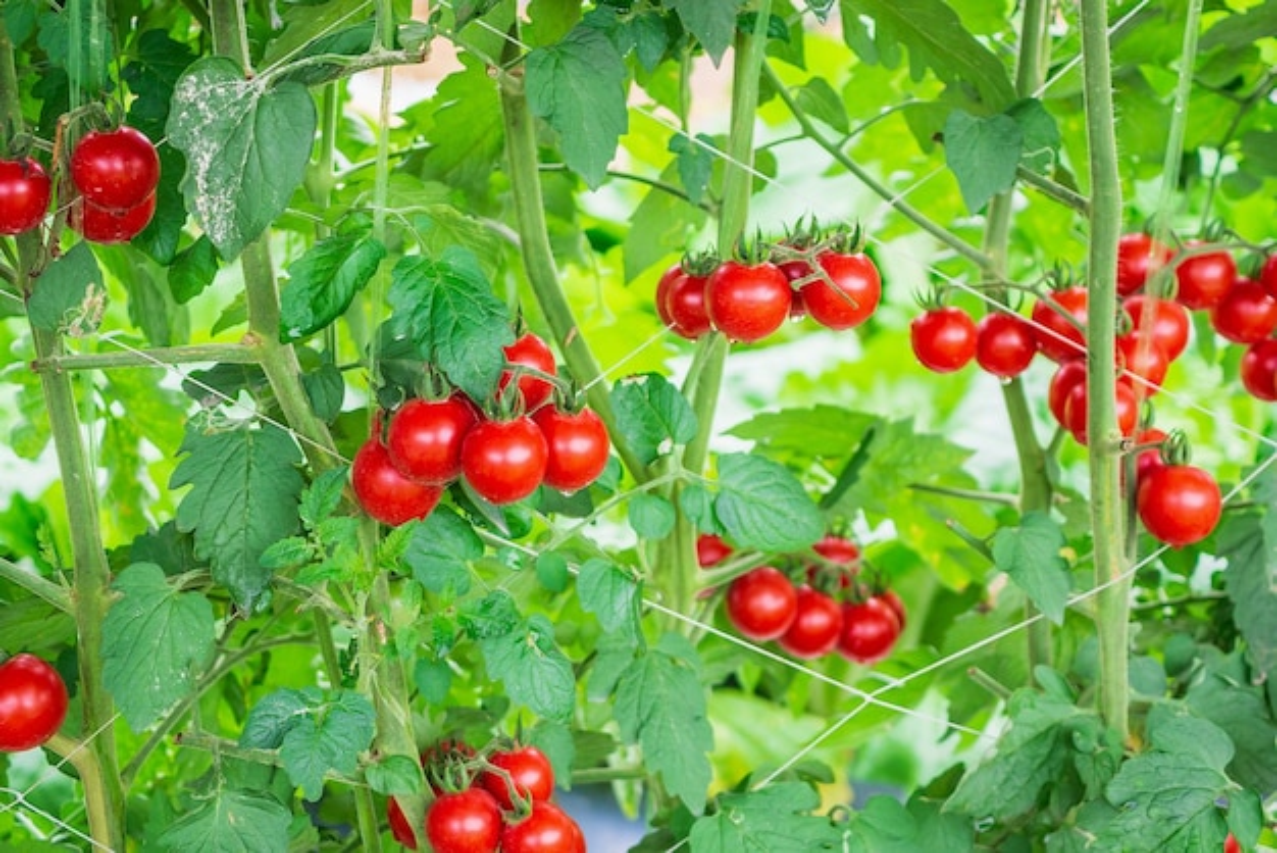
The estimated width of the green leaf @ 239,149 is 4.6 cm.
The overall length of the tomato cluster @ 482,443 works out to 8.5 cm.
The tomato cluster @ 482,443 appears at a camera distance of 81.6 cm.
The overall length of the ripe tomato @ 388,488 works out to 3.1 cm.
